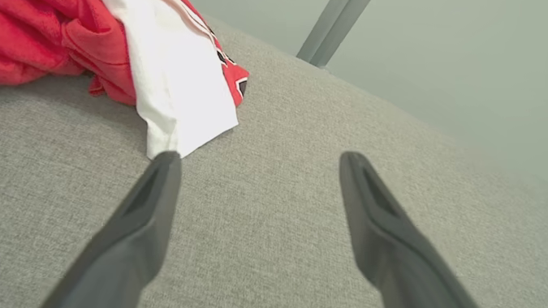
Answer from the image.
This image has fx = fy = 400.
When you look at this picture and think about how far things are from the camera, which would you say is nearer, the spot at pixel (109, 32) or the spot at pixel (383, 0)?
Answer:
The spot at pixel (109, 32)
The spot at pixel (278, 298) or the spot at pixel (373, 31): which one is nearer the camera?
Answer:
The spot at pixel (278, 298)
For the spot at pixel (91, 52) and the spot at pixel (300, 32), whose distance to the camera is larger?
Answer:
The spot at pixel (300, 32)
Need depth of the spot at pixel (339, 62) from the camera. [inches]
Answer:
32.6 in
How distant is the spot at pixel (339, 62) from the spot at pixel (300, 32) in inches?
Answer:
4.4 in
